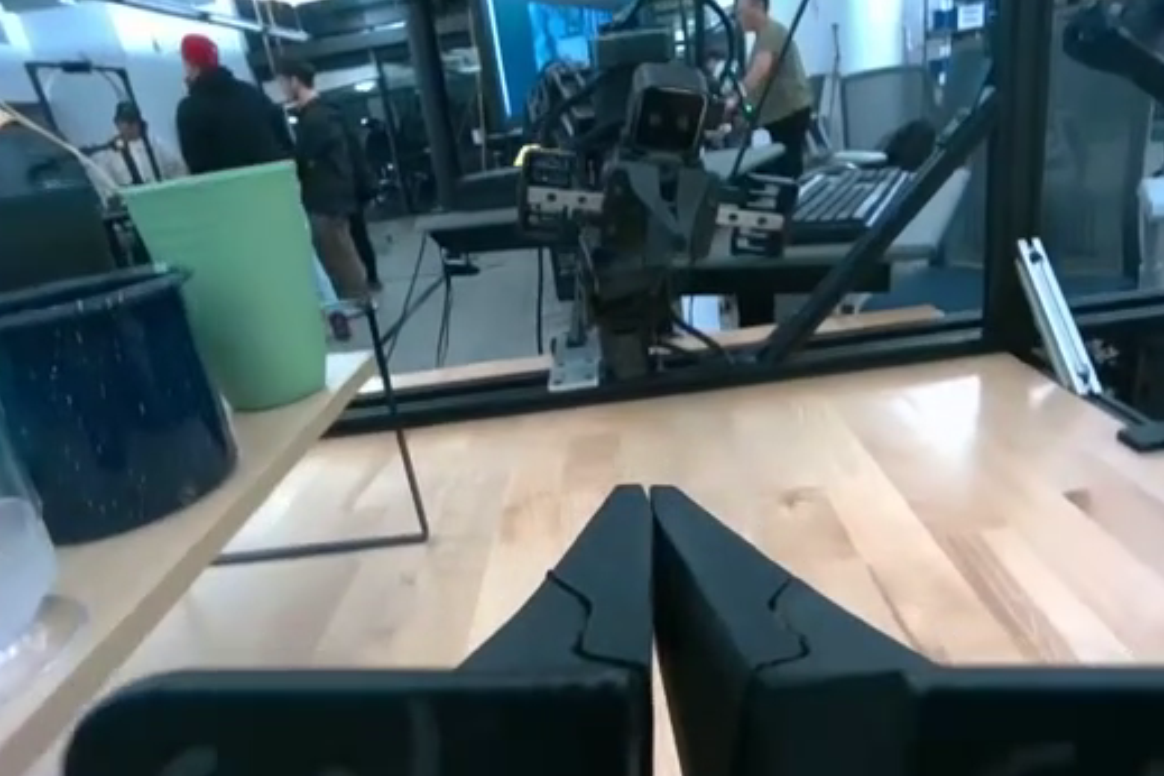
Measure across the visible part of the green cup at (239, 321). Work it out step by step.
Physical span ≈ 12.2 cm
Opposite edges: (207, 176), (259, 408)
Span in the image = √((259 - 207)² + (408 - 176)²) = 238 px
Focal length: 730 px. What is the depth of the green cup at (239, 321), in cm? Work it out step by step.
Depth = focal length × physical span / span in the image = 730 × 12.2 / 238 = 37.4 cm
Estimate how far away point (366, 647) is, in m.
0.42
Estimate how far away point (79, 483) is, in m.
0.27
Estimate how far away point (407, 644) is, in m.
0.42
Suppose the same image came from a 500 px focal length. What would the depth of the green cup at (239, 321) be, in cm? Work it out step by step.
Depth = focal length × physical span / span in the image = 500 × 12.2 / 238 = 25.6 cm
